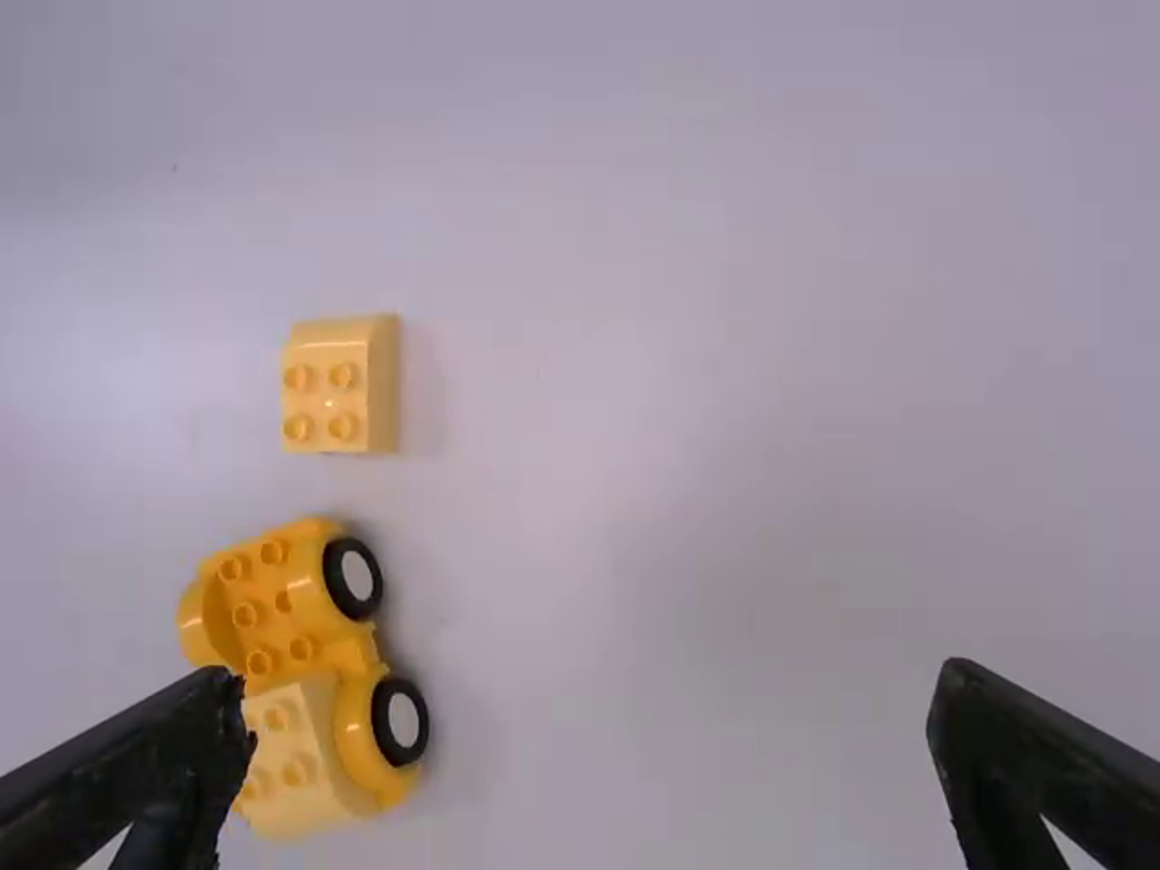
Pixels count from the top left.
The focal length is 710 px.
(1) A curtain is raised over the photo from its bottom edge. Which of the pale yellow block located at (299,789) or the plain yellow plastic block located at (339,363) gets covered first?
Solution: the pale yellow block
(2) Suppose a haze effect is added that grows stronger toward the top of the picture; which of the pale yellow block located at (299,789) or the plain yellow plastic block located at (339,363) looks hazier?
Solution: the plain yellow plastic block
(3) Which way should I slide the picture under the crop box to centre the plain yellow plastic block located at (339,363), right or left?
Solution: right
